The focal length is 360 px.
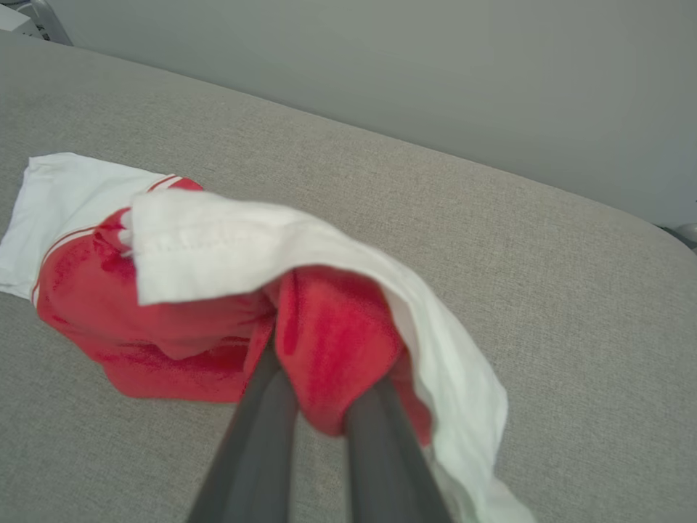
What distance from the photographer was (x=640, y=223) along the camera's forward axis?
38.2 cm

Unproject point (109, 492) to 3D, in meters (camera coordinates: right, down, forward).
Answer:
(-0.149, 0.146, 0.204)

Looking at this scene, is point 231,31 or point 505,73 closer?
point 505,73

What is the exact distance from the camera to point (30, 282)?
0.792 ft

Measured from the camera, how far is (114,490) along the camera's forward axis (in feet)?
0.674

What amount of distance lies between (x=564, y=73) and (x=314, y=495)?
1.589ft

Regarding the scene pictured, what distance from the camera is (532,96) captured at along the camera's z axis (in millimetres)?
456

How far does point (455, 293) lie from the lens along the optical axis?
0.294 metres

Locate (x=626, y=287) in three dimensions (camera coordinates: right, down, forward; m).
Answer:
(0.237, 0.022, 0.329)

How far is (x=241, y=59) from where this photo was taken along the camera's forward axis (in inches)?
21.94

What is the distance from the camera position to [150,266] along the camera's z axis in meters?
0.084

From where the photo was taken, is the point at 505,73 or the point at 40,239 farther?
the point at 505,73

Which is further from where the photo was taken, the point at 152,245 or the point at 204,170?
the point at 204,170

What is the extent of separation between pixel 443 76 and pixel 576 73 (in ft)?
0.471

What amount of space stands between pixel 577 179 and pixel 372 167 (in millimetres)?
354

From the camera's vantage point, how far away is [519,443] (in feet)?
0.835

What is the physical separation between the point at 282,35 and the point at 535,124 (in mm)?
364

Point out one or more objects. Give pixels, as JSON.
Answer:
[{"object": "garment", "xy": [184, 327]}]
